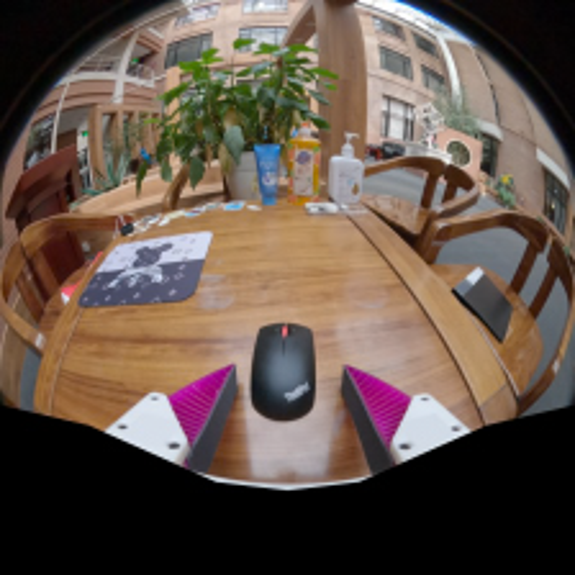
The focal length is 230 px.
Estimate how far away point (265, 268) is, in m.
0.33
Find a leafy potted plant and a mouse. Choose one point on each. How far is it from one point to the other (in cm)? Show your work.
Leafy potted plant: at (219, 116), depth ≈ 71.9 cm
Mouse: at (283, 355), depth ≈ 18.8 cm
Offset across the image ≈ 83.9 cm
Depth offset = 71.9 − 18.8 = 53.1 cm
Total distance = √(offset across the image² + depth offset²) = √(83.9² + 53.1²) = 99.3 cm
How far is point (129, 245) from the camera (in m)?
0.41
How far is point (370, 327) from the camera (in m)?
0.25
